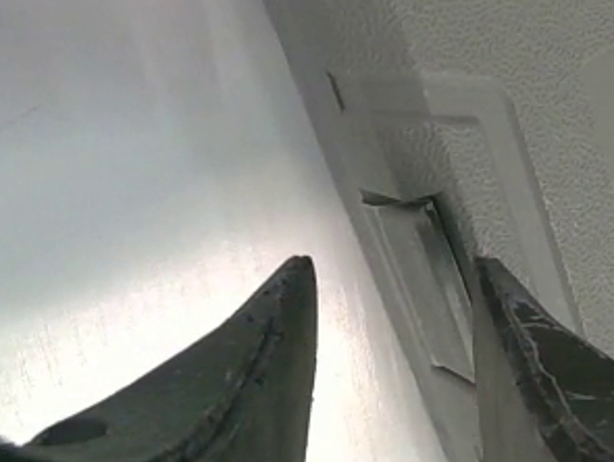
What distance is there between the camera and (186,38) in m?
0.173

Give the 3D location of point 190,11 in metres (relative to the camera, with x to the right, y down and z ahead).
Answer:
(-0.024, -0.046, 0.171)

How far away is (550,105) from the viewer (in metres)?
0.153

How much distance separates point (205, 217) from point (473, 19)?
0.075 m

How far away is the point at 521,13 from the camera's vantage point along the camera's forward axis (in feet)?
0.479

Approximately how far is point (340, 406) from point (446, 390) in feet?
0.094

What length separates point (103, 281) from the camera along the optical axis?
17.8 cm

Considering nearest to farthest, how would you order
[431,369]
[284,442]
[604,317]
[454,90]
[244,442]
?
1. [244,442]
2. [284,442]
3. [454,90]
4. [604,317]
5. [431,369]

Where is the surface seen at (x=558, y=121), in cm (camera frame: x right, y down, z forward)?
(5.0, -2.2, 15.4)

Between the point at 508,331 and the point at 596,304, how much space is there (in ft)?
0.235

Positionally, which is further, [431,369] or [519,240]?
[431,369]

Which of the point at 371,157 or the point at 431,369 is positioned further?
the point at 431,369

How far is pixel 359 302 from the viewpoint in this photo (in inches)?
7.89

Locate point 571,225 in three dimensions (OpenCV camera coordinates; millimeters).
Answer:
(54, -1, 160)

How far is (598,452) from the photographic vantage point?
0.063m

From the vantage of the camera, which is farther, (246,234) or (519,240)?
(246,234)

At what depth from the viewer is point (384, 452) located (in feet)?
0.697

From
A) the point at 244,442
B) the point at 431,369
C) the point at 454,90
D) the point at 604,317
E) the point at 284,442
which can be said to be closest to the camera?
the point at 244,442

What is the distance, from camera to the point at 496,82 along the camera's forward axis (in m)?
0.147

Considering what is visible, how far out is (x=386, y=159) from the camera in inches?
6.09

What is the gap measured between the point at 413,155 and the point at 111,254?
69 millimetres

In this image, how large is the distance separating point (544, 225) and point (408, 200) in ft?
0.091

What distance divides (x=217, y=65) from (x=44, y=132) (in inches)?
1.47
